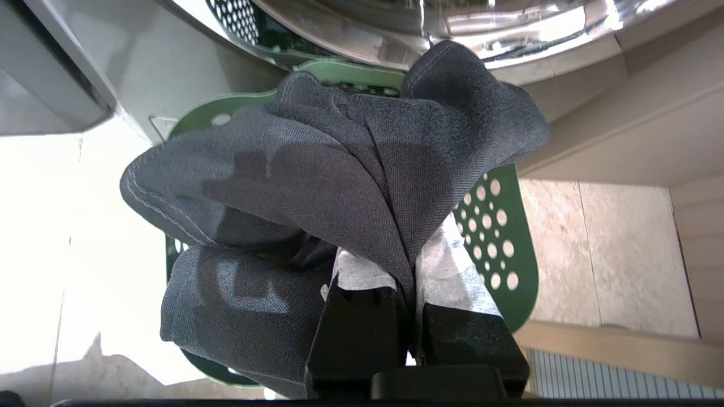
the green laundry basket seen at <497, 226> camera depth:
47.2 centimetres
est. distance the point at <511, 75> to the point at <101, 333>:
64.4 centimetres
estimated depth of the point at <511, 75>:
39.1 centimetres
